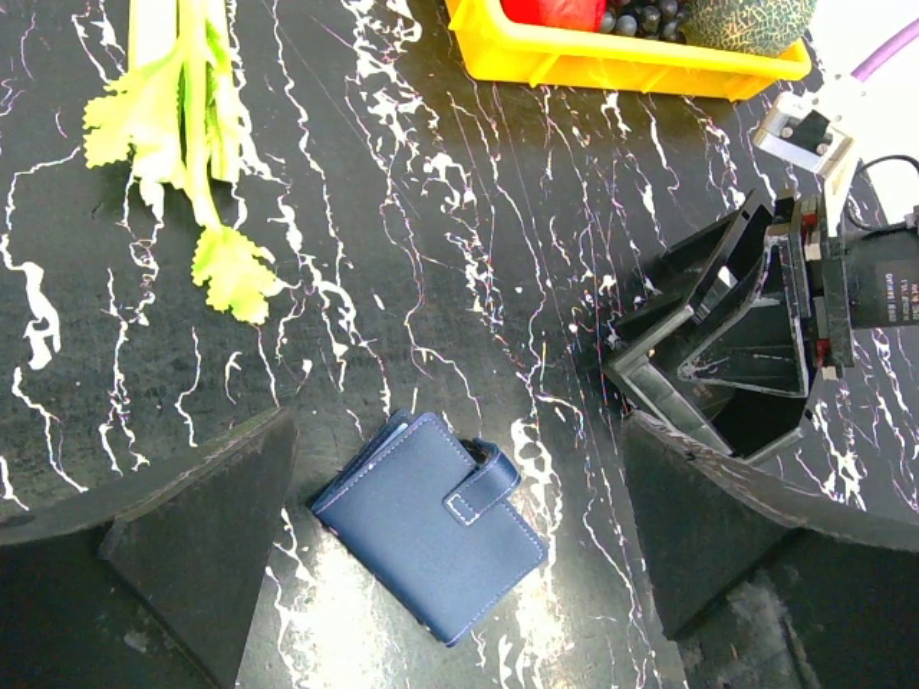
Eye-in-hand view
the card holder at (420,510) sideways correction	left by 0.8 in
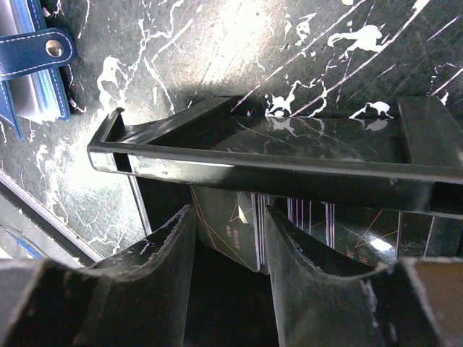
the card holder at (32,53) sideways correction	left by 4.6 in
